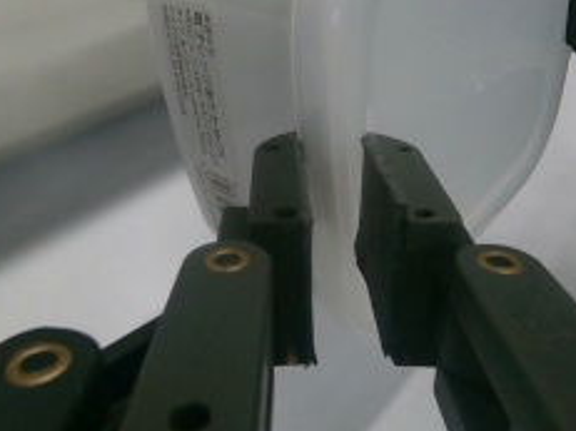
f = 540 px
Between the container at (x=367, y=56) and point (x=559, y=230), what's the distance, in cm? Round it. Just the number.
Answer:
28
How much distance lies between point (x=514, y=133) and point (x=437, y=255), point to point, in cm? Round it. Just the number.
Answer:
13
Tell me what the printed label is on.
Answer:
A translucent plastic container
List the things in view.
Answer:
A black gripper with two fingers, a translucent plastic container with dark printed text, a pale surface, and a blurry off-white object at the upper left.
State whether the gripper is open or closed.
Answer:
Partly open
